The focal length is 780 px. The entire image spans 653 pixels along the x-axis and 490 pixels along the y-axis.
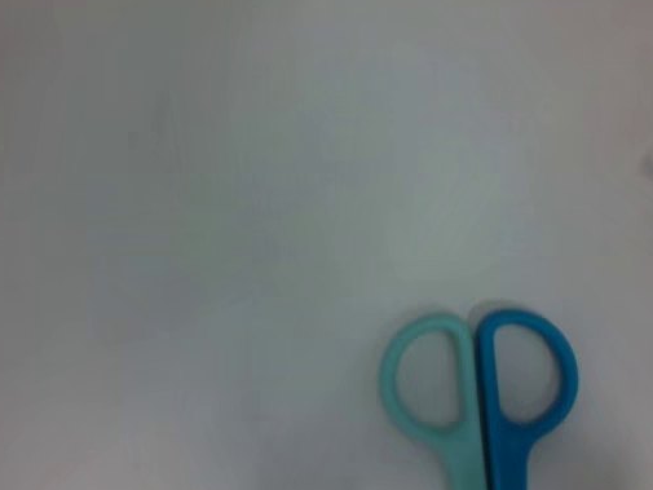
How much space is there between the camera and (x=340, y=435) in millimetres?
216

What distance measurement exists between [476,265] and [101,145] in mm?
115

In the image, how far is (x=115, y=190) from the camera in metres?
0.231

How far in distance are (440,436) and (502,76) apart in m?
0.104

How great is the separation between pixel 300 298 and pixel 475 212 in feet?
0.181

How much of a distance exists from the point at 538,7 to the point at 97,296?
0.501 feet

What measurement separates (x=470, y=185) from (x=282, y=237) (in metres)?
0.056

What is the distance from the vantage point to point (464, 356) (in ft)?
0.704

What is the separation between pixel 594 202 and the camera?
21.9cm

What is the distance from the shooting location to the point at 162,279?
22.6 centimetres

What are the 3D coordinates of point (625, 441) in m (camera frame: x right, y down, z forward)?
(0.080, 0.053, 0.210)

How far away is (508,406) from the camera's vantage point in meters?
0.215

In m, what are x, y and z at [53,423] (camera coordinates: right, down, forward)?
(-0.076, 0.050, 0.222)

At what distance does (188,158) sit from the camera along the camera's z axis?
0.230m

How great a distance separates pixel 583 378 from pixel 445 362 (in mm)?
37

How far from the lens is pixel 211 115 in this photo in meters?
0.231

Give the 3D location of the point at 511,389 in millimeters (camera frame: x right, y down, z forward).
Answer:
(51, 40, 215)

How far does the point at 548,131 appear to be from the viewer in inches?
8.78
